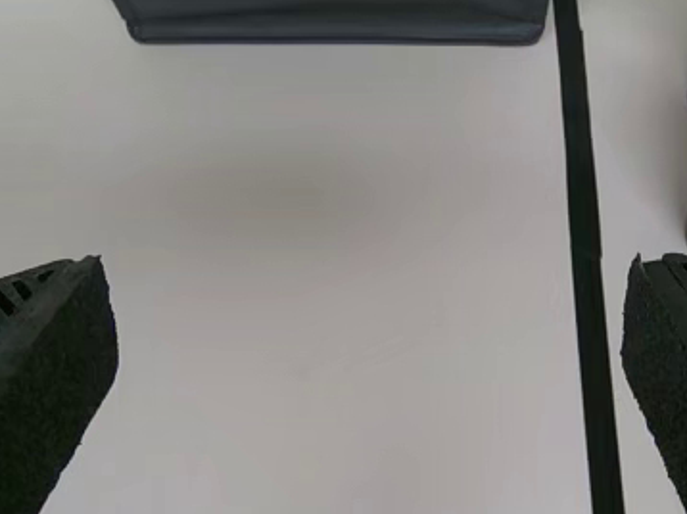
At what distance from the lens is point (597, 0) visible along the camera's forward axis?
20.92 inches

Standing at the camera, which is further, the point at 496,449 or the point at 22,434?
the point at 496,449

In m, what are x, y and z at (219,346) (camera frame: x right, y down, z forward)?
(-0.071, 0.052, 0.453)

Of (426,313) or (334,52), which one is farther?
(334,52)

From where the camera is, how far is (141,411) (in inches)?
17.40

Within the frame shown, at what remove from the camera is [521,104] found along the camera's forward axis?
1.644 ft

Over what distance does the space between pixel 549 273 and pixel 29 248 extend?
12.69 inches

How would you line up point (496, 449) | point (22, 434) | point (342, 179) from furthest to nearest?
point (342, 179)
point (496, 449)
point (22, 434)

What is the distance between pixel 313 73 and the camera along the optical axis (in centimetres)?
52.4

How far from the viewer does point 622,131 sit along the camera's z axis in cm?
48.8

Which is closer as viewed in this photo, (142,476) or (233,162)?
(142,476)

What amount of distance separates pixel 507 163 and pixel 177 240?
8.49 inches

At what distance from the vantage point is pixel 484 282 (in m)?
0.454

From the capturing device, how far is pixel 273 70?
52.8 centimetres

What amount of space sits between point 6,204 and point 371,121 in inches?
9.43

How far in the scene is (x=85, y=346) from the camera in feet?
0.361

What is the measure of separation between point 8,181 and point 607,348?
1.287ft

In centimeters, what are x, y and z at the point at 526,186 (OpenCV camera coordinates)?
(11.9, -4.5, 47.7)

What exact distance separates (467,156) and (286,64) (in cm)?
14.4

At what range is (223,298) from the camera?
464 mm

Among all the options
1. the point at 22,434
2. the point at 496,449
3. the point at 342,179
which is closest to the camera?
the point at 22,434

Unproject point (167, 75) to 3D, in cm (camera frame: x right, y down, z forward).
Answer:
(-12.1, -12.6, 53.3)

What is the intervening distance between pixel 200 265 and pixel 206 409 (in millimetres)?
89
